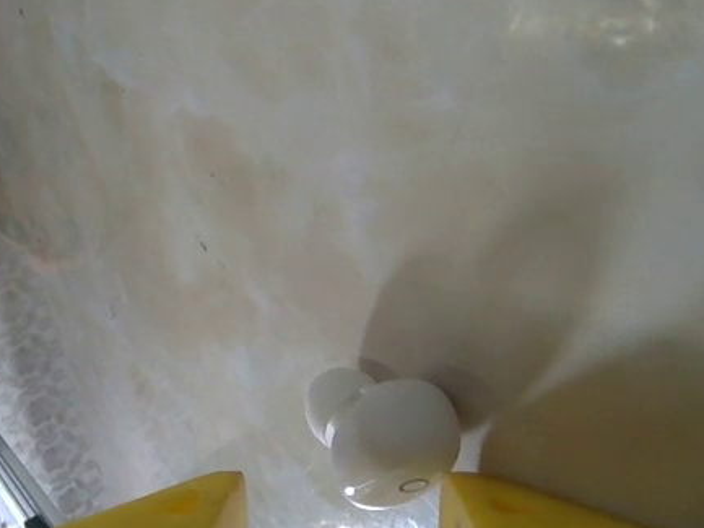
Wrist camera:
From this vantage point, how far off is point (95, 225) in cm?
About 17.0 cm
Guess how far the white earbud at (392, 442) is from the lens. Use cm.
About 8.5 cm
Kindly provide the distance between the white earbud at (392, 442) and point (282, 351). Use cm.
About 3.9 cm
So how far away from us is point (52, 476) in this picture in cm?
About 34.9 cm
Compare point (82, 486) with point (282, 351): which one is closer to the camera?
Point (282, 351)
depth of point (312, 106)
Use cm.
About 9.0 cm
